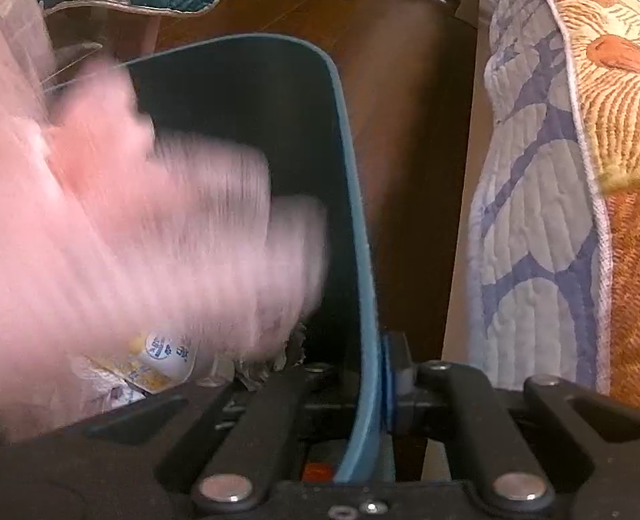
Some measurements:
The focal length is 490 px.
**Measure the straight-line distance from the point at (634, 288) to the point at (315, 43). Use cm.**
95.4cm.

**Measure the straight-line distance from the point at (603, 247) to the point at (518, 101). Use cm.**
25.3cm.

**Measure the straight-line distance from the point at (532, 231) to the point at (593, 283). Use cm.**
7.0cm.

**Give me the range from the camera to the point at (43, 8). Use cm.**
40.4cm.

